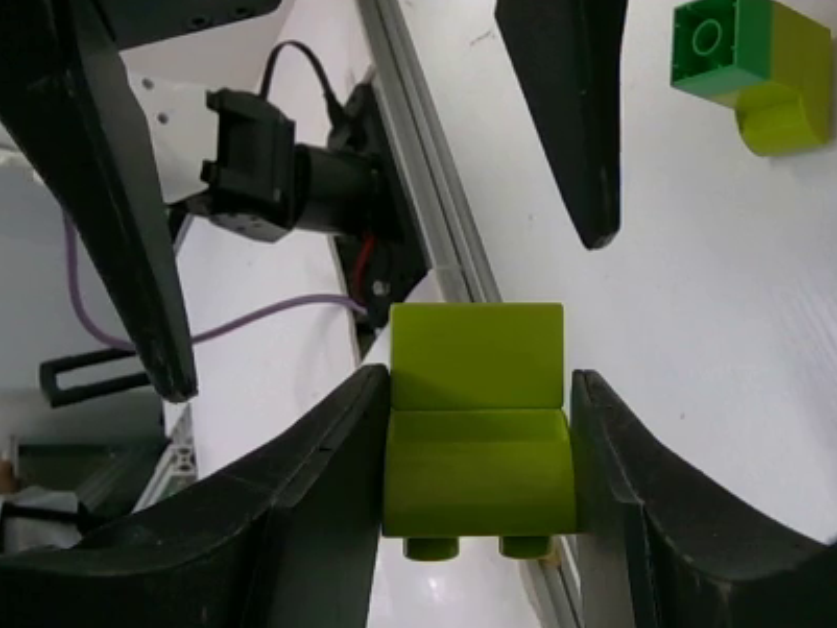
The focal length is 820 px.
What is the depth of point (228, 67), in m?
0.835
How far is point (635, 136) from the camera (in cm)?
40.9
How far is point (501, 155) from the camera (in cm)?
50.2
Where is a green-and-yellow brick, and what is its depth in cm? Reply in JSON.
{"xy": [748, 55], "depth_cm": 28.9}
